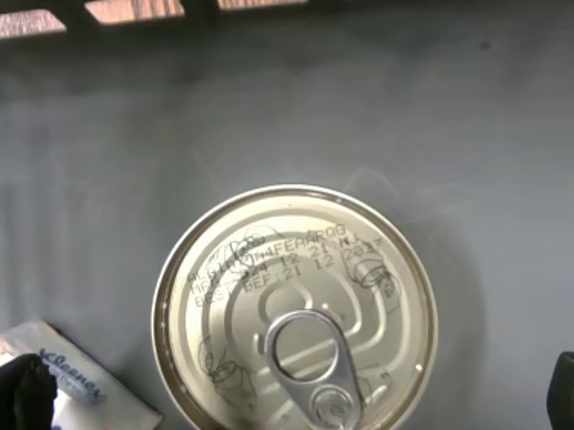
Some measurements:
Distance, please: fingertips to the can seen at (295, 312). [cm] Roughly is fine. 4 cm
